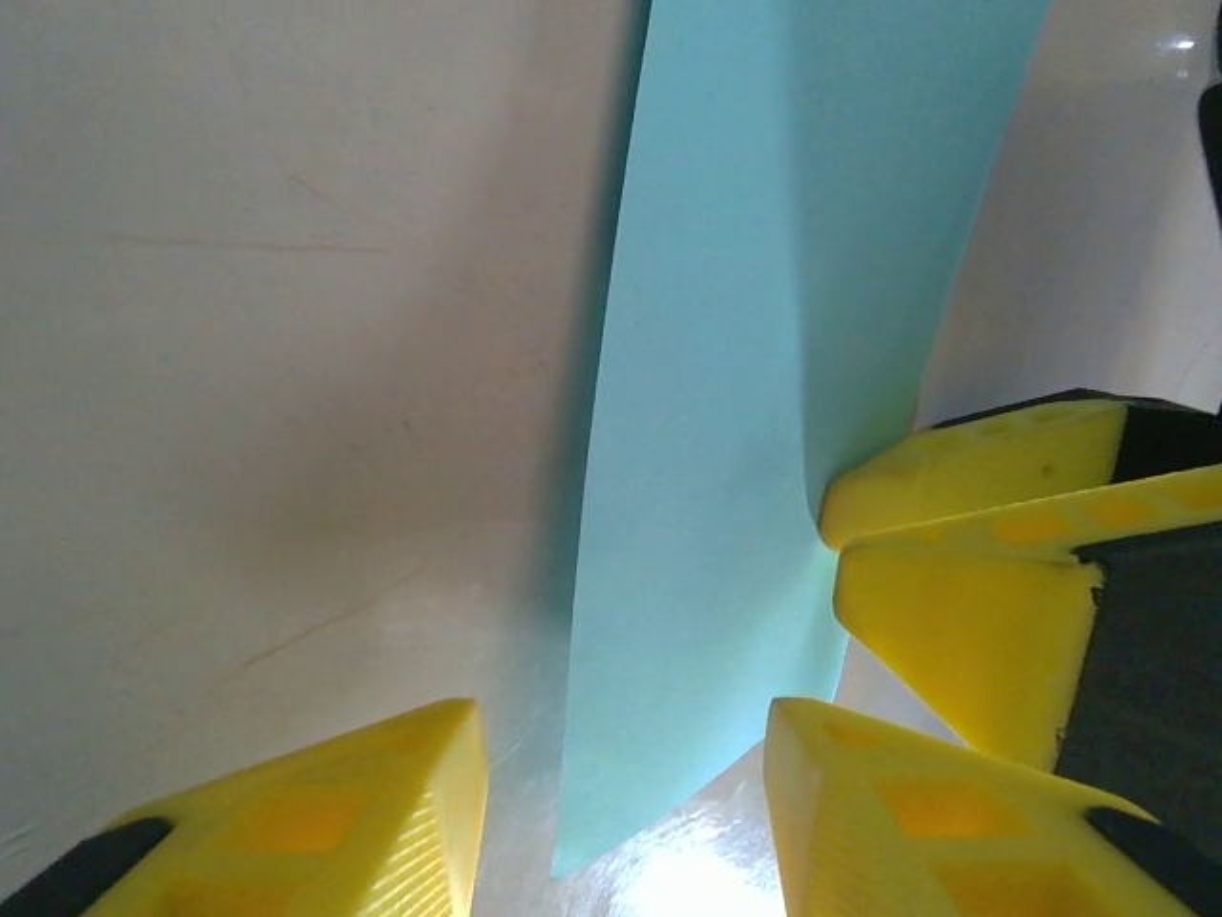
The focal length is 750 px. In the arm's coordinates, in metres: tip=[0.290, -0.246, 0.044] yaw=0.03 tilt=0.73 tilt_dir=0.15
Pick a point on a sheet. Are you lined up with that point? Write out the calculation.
Sheet: pixel (764, 365)
Going straight down, the gripper lands at: (500, 641)
Offset right in the image ≈ 0.057 m
Offset up in the image ≈ 0.032 m
Image right, in the arm's axes = (cos(yaw), sin(yaw)) = (cos(0.03), sin(0.03)) = (1.000, 0.030)
Image up, in the arm's axes = (-sin(yaw), cos(yaw)) = (-0.030, 1.000)
Move = offset right × image right + offset up × image up = 0.057 × (1.000, 0.030) + 0.032 × (-0.030, 1.000) = (0.056, 0.034) m
New position = tip + move = (0.290, -0.246) + (0.056, 0.034) = (0.346, -0.212) m
Distance to move = √(0.056² + 0.034²) = 0.066 m
Lined up (within 0.02 m)? 0.066 ≥ 0.02, so no
